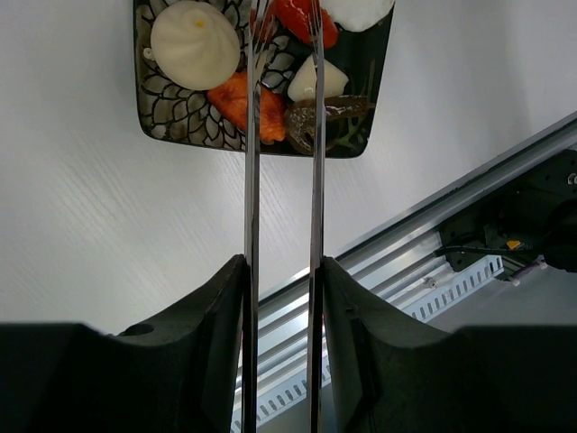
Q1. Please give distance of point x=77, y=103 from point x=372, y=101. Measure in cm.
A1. 23.4 centimetres

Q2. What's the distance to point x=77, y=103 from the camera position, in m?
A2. 0.259 metres

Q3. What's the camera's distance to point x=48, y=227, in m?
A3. 0.278 metres

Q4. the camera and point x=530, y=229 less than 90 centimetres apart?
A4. Yes

